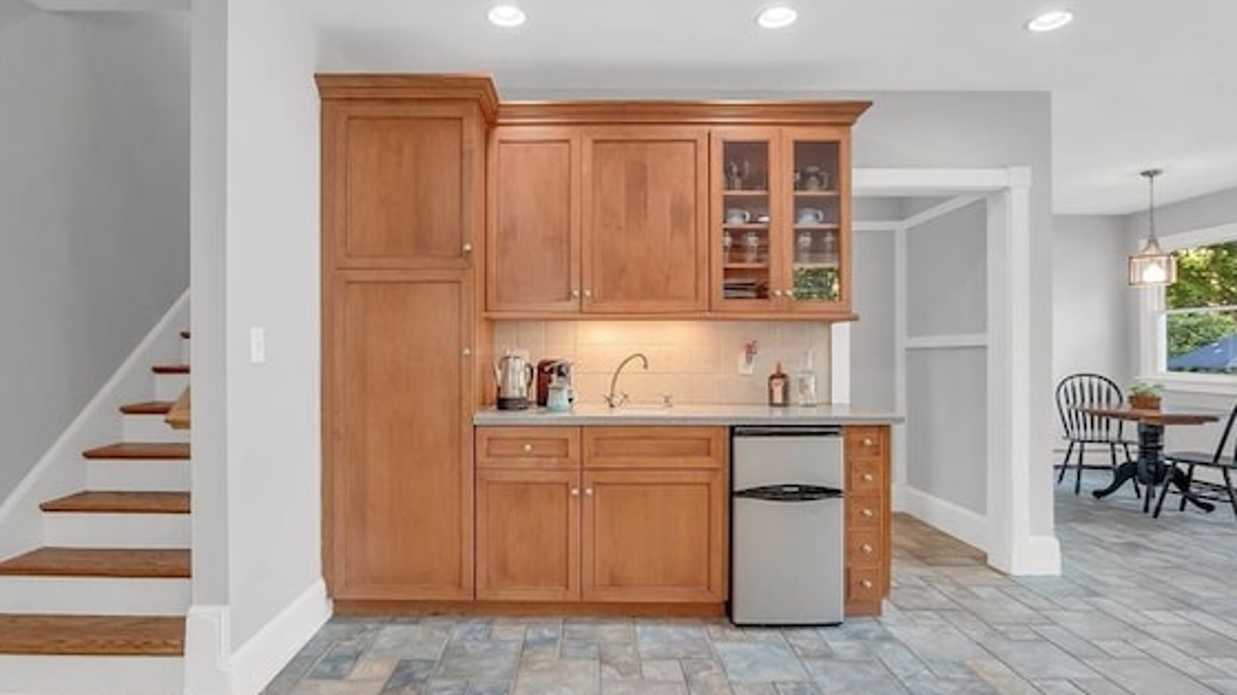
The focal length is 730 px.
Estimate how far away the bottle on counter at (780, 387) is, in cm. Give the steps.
Endpoints: (779, 361), (779, 407)
Actual size ≈ 23.8 cm
Size in the image = 407 − 361 = 46 px
Distance from the camera = focal length × actual size / size in the image = 730 × 23.8 / 46 = 377.7 cm
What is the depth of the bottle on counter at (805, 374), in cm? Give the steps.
Endpoints: (806, 349), (809, 406)
Actual size ≈ 29.9 cm
Size in the image = √((809 − 806)² + (406 − 349)²) = 57 px
Distance from the camera = focal length × actual size / size in the image = 730 × 29.9 / 57 = 382.9 cm
